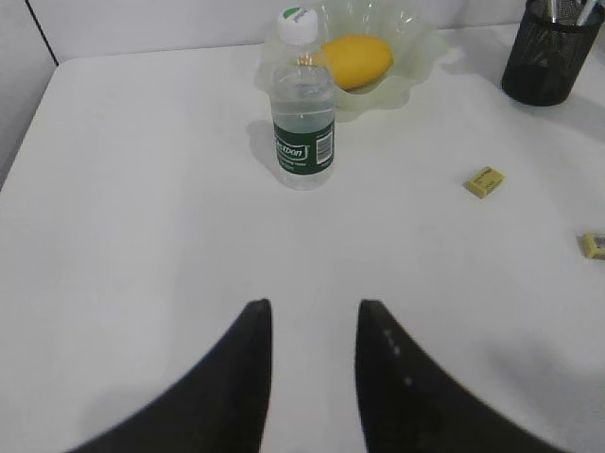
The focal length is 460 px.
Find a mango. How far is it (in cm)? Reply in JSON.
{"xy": [358, 58], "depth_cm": 53.9}
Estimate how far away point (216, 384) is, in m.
0.079
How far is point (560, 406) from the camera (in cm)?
32.6
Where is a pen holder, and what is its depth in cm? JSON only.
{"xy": [549, 53], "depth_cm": 50.2}
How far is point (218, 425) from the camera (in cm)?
6.7
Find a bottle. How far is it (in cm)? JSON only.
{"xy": [302, 113], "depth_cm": 40.1}
